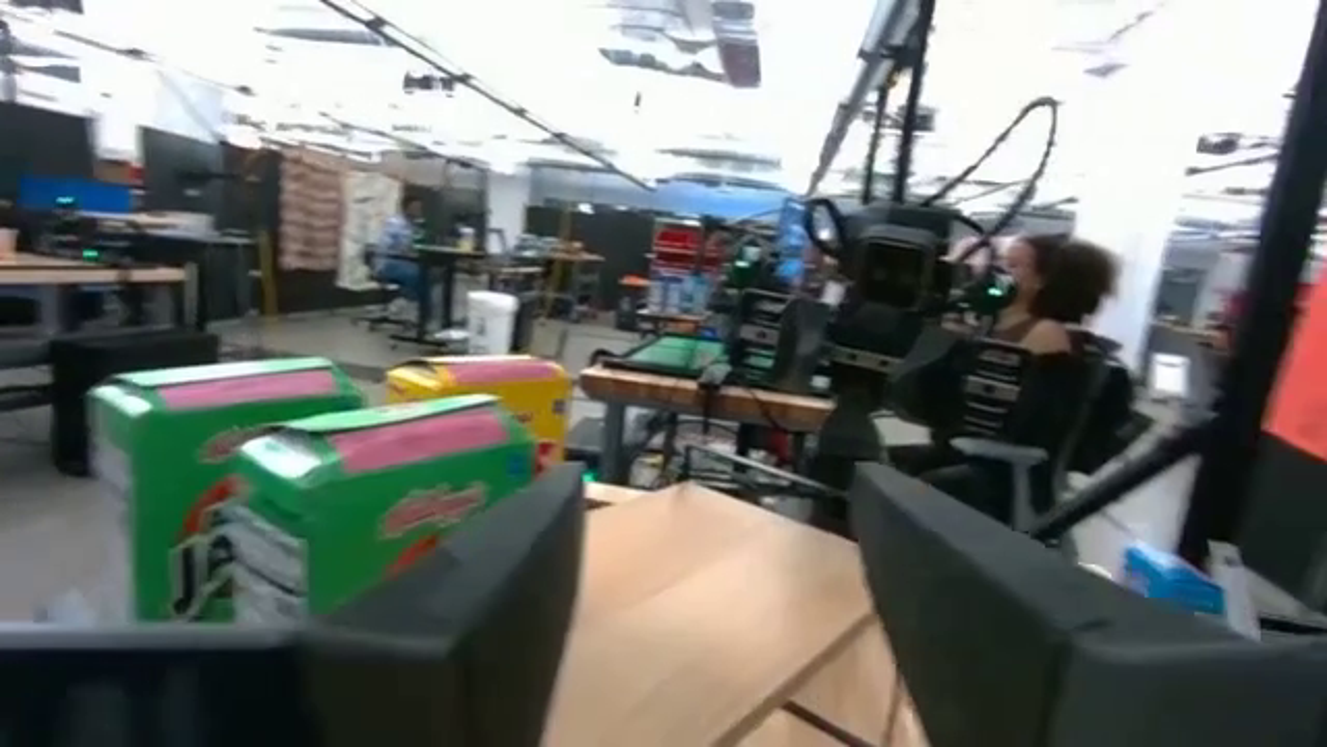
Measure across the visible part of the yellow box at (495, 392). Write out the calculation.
Actual span: about 7.8 cm
Opposite edges: (416, 359), (567, 422)
Apparent span = sqrt((567 - 416)^2 + (422 - 359)^2) = 164 px
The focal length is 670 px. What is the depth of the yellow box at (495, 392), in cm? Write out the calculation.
Depth = focal length * actual span / apparent span = 670 * 7.8 / 164 = 31.9 cm
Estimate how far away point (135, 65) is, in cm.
430.4
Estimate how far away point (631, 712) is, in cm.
27.1
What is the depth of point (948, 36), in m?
4.258
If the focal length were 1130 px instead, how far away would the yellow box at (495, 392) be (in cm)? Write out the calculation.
Depth = focal length * actual span / apparent span = 1130 * 7.8 / 164 = 53.7 cm
